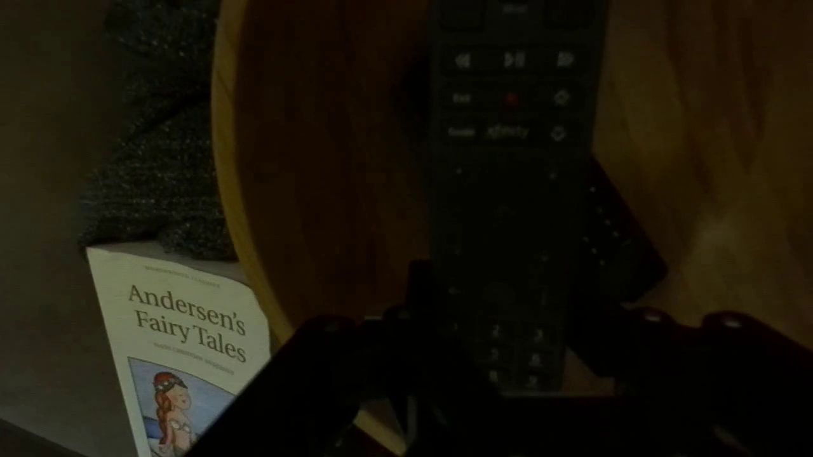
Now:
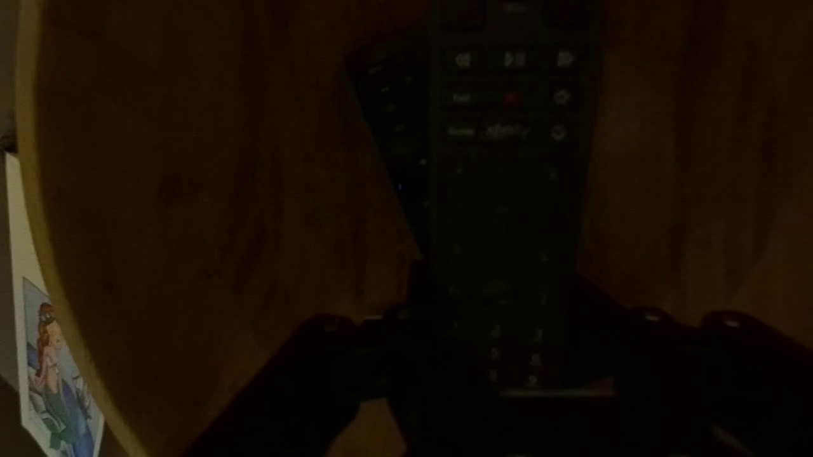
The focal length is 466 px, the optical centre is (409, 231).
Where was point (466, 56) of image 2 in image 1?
moved
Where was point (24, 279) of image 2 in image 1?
[130, 359]
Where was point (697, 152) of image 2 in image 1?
[688, 71]
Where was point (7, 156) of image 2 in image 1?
[91, 248]
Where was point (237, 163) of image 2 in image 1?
[339, 186]
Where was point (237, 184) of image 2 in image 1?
[343, 204]
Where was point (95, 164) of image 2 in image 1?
[271, 215]
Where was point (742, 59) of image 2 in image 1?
out of view
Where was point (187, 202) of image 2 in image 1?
[322, 229]
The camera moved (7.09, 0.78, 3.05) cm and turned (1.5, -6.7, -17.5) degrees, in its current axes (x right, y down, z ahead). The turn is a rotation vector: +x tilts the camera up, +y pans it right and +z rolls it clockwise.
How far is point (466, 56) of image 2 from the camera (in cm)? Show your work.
In image 1: it moved, so can't triangulate
Estimated depth ≈ 12.0 cm
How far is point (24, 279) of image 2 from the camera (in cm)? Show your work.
In image 1: (130, 359)
Lens distortion: small
Corrected for the turn = (130, 359) rotated by (-1.5, 6.7, 17.5) degrees = (172, 287)
Parallax in x = 172 − 24 = 148 px
Pixels from centre = 172 − 409 = -237 px
Depth = (focal length × move right − pixels from centre × move ahead) / parallax = (466 × 7.09 − (-237) × 3.05) / 148 = (3303.94 − (-722.85)) / 148 = 4026.79 / 148 = 27.2 cm
